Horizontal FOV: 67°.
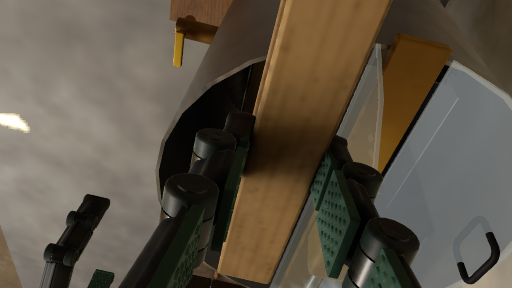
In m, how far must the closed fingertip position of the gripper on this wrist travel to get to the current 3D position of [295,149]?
0.01

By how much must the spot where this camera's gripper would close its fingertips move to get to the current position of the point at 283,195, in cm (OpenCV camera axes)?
(0.1, 1.5, 1.0)

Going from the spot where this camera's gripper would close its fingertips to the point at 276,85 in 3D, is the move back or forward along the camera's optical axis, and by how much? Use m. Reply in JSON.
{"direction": "back", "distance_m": 0.027}

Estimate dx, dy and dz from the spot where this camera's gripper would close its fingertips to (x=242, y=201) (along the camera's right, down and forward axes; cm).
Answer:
(-1.8, 1.9, 1.6)

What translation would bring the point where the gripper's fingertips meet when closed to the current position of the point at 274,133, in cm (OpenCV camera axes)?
(-0.4, -1.3, -1.2)

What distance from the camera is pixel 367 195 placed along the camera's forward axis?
0.14 meters

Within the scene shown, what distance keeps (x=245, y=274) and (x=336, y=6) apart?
0.524 ft

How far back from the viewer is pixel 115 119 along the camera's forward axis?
1.68 m

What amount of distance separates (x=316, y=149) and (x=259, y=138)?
0.079ft

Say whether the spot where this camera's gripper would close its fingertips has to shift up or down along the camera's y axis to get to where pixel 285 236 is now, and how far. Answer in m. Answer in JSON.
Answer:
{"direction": "down", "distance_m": 0.038}

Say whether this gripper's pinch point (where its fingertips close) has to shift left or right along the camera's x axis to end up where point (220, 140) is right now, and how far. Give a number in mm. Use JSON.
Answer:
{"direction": "left", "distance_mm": 25}

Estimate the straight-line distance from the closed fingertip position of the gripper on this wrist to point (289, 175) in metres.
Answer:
0.006

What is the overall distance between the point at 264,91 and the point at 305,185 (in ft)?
0.17

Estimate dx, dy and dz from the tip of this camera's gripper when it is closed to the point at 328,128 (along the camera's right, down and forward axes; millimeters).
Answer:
(17, -15, -17)

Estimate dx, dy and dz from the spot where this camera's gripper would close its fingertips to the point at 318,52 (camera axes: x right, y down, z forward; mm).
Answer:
(10, -40, -37)

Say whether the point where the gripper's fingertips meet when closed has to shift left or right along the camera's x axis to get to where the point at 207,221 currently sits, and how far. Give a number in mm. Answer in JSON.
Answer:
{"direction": "left", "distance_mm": 25}

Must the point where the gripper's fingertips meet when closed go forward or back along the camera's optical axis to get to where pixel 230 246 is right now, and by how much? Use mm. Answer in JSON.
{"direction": "forward", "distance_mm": 39}

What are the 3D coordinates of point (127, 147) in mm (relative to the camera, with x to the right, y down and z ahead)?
(-588, 16, 1773)

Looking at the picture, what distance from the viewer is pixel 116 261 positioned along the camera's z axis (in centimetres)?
238.7

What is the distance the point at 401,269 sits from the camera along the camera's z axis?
3.92 inches
